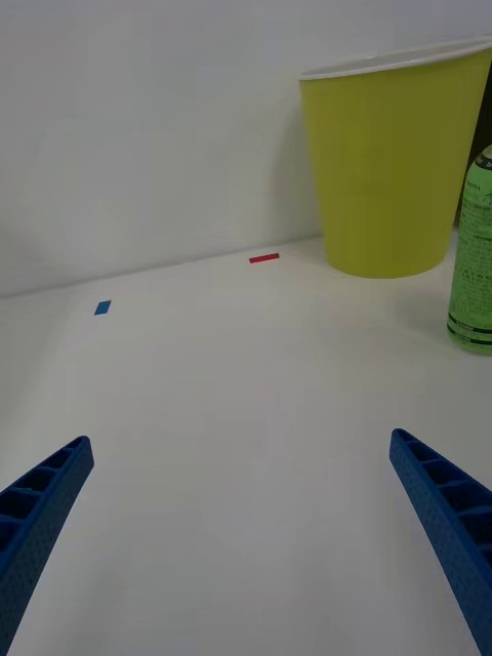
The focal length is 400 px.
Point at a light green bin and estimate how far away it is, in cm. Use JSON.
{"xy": [390, 164], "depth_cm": 41.3}
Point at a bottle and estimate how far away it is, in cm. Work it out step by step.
Location: (473, 256)
Edge pixels: (469, 167), (469, 349)
Size in the image = 349 - 167 = 182 px
Actual size ~ 15.5 cm
Distance from the camera = focal length * actual size / size in the image = 400 * 15.5 / 182 = 34.1 cm
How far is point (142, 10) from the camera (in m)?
0.467
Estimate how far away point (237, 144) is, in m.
0.557
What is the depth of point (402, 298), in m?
0.457
